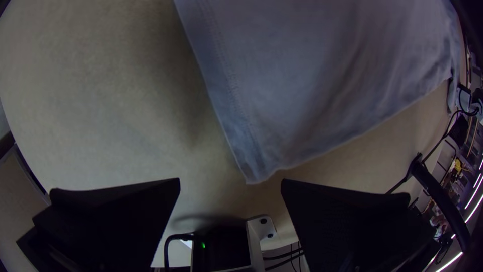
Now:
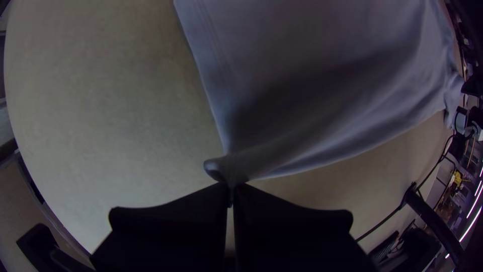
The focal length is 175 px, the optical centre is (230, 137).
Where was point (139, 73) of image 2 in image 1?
[116, 17]
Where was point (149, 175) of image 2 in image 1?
[126, 125]
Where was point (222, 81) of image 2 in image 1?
[199, 11]
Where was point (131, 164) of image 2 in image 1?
[107, 115]
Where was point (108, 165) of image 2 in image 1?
[87, 121]
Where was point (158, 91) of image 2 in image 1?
[134, 31]
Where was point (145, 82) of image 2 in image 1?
[122, 25]
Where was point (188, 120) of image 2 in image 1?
[164, 56]
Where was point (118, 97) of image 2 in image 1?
[96, 45]
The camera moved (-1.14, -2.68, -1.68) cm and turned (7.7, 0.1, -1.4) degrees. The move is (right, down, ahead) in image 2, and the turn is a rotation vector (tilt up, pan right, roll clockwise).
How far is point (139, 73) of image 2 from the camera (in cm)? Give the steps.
Same point in image 1: (116, 17)
Lens distortion: too large to triangulate
Depth by eye: about 10.4 cm
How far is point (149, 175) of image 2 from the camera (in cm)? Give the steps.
Same point in image 1: (126, 125)
Lens distortion: too large to triangulate
Depth by eye: about 13.1 cm
